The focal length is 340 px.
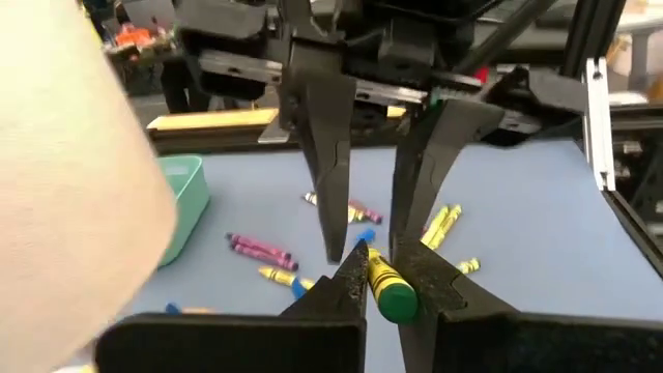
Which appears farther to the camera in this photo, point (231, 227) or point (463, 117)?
point (231, 227)

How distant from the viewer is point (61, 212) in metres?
0.099

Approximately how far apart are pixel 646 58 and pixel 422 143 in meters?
1.477

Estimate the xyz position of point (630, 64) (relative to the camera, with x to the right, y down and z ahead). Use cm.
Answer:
(106.7, -45.0, 119.6)

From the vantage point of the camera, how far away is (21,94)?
91 mm

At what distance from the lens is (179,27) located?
0.123m

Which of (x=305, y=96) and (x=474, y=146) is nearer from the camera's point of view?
(x=305, y=96)

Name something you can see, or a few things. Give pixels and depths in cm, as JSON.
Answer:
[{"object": "yellow crayon", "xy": [385, 287], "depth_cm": 7.3}]

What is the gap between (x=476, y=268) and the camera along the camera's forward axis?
311mm

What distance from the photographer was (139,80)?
280.4 centimetres

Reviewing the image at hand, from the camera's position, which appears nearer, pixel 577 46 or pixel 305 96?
pixel 305 96

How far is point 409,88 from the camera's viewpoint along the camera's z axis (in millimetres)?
163

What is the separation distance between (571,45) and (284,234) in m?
0.407

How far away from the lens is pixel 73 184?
102 mm

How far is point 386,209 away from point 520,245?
143mm

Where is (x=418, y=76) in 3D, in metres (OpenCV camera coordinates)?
(0.038, -0.052, 0.154)

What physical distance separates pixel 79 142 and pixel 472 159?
0.443m

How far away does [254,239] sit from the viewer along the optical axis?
1.262 feet
